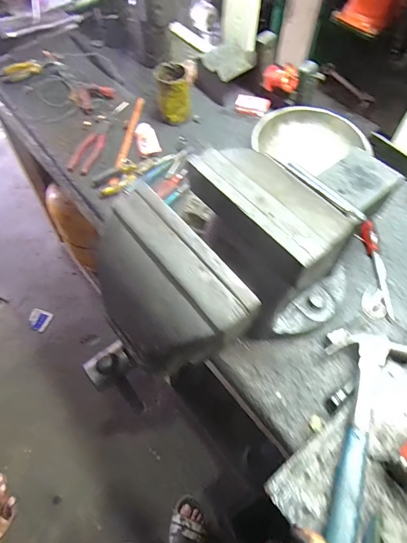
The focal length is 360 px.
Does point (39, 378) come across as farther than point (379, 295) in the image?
Yes

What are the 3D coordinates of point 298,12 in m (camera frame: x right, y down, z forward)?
(0.332, -0.901, 1.240)

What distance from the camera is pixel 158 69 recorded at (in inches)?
32.38

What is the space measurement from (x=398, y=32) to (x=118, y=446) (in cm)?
158.3

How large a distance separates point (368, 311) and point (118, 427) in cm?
102.9

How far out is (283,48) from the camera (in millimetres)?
1363

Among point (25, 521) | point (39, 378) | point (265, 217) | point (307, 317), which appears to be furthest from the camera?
point (39, 378)

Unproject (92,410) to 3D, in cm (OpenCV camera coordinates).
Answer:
(-41.1, 51.3, 131.6)

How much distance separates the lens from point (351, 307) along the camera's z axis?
2.083ft

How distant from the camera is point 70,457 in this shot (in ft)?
4.110

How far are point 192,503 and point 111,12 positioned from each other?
1524 mm

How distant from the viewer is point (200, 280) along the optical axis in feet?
1.175

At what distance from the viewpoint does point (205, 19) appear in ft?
6.661

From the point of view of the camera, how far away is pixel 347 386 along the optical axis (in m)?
0.557

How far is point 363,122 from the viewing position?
110.6 centimetres

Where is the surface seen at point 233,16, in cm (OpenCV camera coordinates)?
(9.0, -77.7, 108.5)

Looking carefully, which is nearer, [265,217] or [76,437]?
[265,217]

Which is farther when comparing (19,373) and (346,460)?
(19,373)

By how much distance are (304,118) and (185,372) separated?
93.0cm

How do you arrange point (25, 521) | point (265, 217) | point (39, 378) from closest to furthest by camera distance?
point (265, 217) < point (25, 521) < point (39, 378)

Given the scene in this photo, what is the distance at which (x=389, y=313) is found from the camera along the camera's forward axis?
617 millimetres

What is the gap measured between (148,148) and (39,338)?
1004 millimetres

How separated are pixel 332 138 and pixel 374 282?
14.21 inches
